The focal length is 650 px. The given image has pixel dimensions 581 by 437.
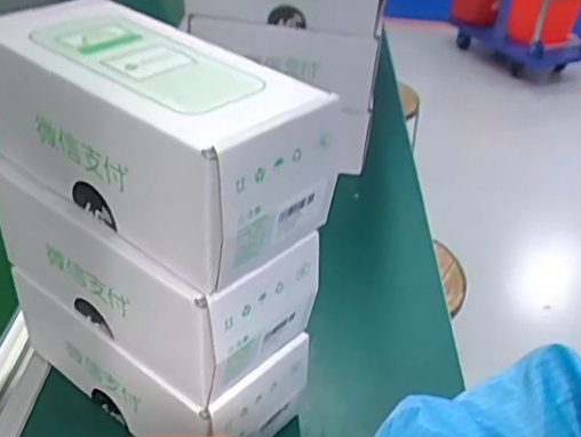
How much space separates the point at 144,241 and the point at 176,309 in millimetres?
38

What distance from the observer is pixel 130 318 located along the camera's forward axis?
13.73 inches

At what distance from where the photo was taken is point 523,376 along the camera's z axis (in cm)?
38.8

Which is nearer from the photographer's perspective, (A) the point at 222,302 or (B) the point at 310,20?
(A) the point at 222,302

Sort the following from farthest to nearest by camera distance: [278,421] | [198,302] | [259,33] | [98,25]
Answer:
1. [259,33]
2. [278,421]
3. [98,25]
4. [198,302]

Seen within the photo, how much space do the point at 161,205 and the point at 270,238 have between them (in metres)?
0.05

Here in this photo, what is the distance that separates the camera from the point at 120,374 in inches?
15.14

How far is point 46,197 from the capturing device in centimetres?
36.2

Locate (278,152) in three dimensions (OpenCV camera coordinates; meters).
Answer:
(-0.005, -0.029, 0.286)

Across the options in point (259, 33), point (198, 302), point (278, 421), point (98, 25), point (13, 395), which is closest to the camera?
point (198, 302)

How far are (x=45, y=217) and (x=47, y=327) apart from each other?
0.10m

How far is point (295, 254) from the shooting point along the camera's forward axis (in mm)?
344

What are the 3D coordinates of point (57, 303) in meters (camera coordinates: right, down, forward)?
(-0.143, 0.053, 0.404)

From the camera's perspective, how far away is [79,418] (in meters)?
0.42

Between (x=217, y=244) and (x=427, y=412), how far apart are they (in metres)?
0.17

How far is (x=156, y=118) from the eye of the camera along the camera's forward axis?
0.28m

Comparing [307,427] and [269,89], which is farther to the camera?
[307,427]

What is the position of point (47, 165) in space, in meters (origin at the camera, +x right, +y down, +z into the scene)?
(-0.130, -0.028, 0.356)

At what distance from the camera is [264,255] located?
31.7 cm

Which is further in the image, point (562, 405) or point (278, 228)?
point (562, 405)

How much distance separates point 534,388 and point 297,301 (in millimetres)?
153

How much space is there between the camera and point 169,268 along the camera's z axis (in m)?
0.31

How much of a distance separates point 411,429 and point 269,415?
0.09 m
